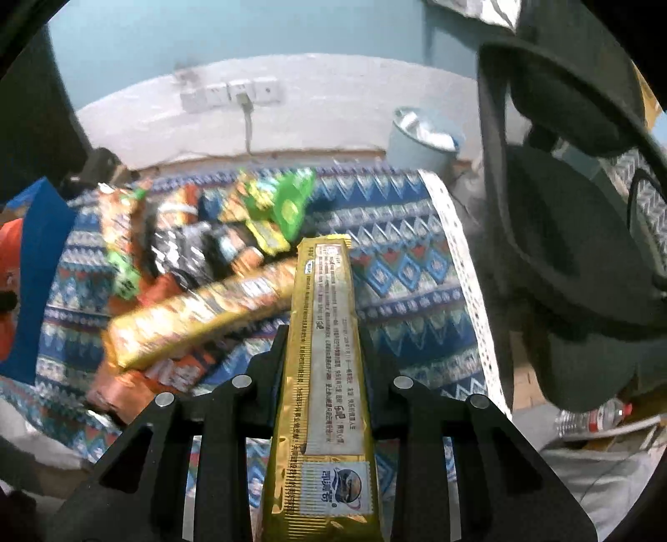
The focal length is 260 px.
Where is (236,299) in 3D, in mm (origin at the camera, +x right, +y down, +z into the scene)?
(-72, 25, 206)

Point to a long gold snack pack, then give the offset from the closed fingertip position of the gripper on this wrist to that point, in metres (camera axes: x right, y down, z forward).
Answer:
[325, 334], offset (0.000, -0.010, -0.023)

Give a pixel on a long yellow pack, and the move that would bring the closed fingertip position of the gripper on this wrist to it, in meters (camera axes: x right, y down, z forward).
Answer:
(200, 321), offset (-0.096, 0.004, 0.052)

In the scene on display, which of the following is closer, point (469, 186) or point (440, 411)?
point (440, 411)

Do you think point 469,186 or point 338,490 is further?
point 469,186

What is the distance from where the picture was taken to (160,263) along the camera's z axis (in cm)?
24.0

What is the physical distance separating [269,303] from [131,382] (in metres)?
0.141

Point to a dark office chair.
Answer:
(563, 250)

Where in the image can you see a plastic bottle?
(592, 417)

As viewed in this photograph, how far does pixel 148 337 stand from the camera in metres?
0.153

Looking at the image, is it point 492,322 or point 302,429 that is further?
point 492,322

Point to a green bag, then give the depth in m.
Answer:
(284, 204), 0.260 m

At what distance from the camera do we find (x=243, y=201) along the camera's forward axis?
27.6cm

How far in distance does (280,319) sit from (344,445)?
0.211 m

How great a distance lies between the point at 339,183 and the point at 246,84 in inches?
24.11

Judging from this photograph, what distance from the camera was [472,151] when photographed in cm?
88.1

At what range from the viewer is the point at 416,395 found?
7.1 centimetres

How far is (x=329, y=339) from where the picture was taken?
0.339 feet

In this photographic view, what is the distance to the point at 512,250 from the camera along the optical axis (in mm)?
201

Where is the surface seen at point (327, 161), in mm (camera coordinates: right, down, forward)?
(16, -408, 912)

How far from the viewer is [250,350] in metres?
0.248

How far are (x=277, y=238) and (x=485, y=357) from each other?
262 millimetres
